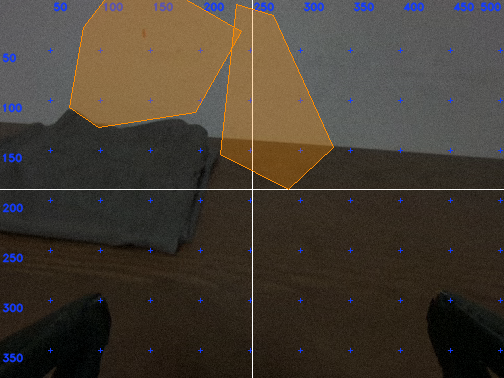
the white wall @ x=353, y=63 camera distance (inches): 21.1
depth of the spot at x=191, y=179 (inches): 16.6
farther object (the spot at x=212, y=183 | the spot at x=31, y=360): spot at x=212, y=183
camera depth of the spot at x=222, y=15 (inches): 20.2
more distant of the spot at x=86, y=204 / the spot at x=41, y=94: spot at x=41, y=94
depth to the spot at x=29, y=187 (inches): 16.4
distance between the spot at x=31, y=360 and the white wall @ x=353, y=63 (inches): 22.2
